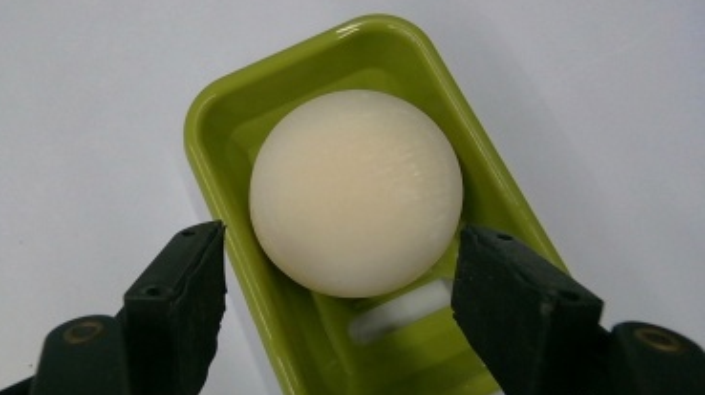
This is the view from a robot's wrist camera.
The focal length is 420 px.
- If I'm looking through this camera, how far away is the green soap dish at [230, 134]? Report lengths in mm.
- That's 158 mm.
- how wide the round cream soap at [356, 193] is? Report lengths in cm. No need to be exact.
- Around 7 cm across.
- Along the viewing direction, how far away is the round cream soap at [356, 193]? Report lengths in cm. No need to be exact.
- Roughly 12 cm.
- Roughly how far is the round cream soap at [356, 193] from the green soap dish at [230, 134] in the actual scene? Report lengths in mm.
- 61 mm or so.
